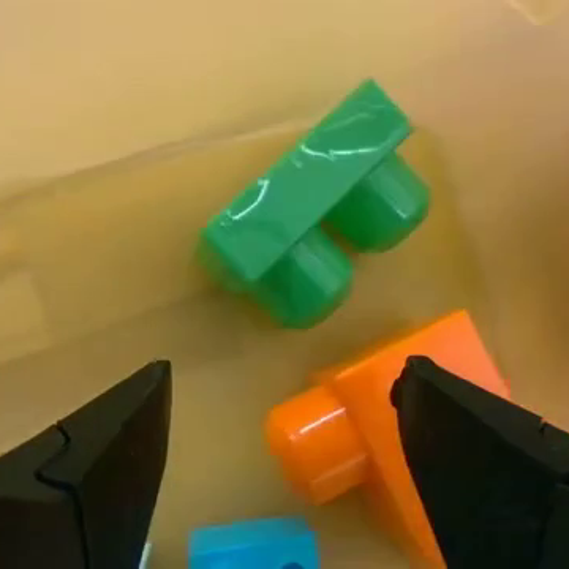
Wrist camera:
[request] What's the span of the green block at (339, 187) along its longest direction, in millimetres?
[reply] 56
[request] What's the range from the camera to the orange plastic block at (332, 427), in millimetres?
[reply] 125
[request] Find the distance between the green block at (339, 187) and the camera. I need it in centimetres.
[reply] 13.1
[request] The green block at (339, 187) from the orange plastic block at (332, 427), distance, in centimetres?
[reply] 6.0
